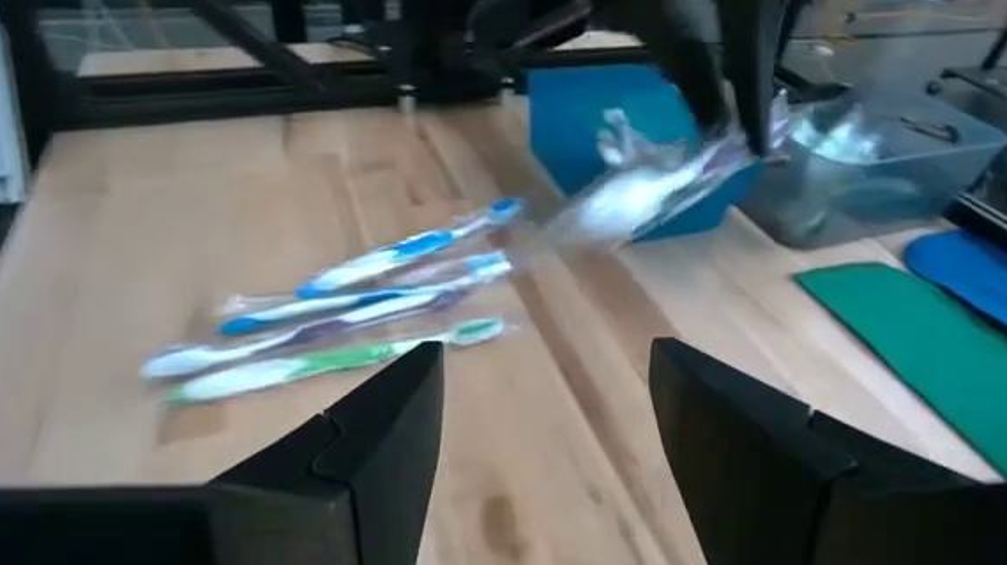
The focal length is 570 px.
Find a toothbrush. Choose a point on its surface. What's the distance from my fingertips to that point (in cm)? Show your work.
Where the fingertips would meet: at (557, 358), depth ≈ 10.9 cm
Toothbrush: at (253, 376), depth ≈ 31.1 cm
Ahead = object depth − fingertip depth = 31.1 − 10.9 = 20.2 cm
Right of the fingertips ≈ -14.6 cm
Down from the fingertips ≈ 4.5 cm
Total distance = √(ahead² + right² + down²) = √(20.2² + (-14.6)² + 4.5²) = 25.3 cm
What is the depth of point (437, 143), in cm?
53.7
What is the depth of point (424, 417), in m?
0.087
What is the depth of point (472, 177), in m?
0.495
